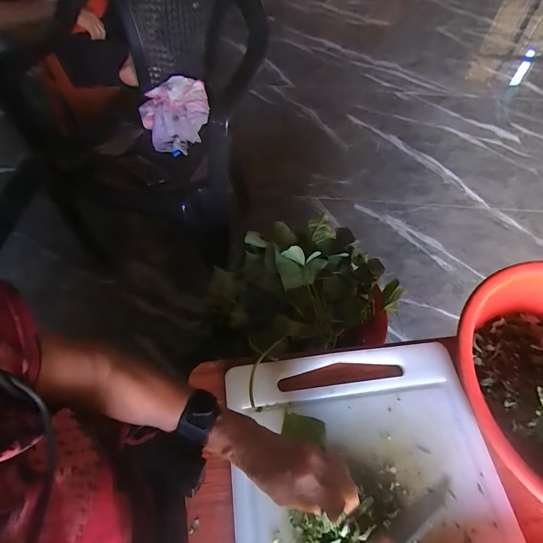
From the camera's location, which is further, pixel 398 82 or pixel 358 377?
pixel 398 82

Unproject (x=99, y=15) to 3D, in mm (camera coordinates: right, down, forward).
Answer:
(-456, -678, 892)

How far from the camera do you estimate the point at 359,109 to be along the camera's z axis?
57.38 inches

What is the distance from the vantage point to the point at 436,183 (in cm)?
134.7

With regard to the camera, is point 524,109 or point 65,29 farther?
point 524,109

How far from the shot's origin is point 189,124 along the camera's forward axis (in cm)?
85.4

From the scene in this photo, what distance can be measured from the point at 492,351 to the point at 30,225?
1.334m

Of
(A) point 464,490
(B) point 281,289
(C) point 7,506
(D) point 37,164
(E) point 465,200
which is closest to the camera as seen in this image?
(C) point 7,506

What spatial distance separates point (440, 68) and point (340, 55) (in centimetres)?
69.9

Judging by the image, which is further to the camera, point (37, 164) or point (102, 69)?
point (37, 164)

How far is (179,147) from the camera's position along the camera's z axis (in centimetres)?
84.9

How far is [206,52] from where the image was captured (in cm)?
88.0

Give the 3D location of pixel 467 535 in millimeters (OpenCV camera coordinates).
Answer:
(232, 312, 398)

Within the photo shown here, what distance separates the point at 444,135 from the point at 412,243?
0.639m

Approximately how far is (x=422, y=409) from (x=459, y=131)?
1.444 m

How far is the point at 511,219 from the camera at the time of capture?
1.269 meters

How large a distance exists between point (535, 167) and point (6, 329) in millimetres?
1796

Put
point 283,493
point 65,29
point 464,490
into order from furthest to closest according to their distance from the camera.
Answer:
point 65,29
point 464,490
point 283,493

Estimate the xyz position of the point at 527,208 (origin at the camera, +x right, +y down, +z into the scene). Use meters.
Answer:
(0.986, -0.243, 1.298)

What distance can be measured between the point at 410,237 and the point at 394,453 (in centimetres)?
91.3

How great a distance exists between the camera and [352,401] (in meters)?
0.481

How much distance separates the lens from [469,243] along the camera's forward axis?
1219mm

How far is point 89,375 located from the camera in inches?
13.27
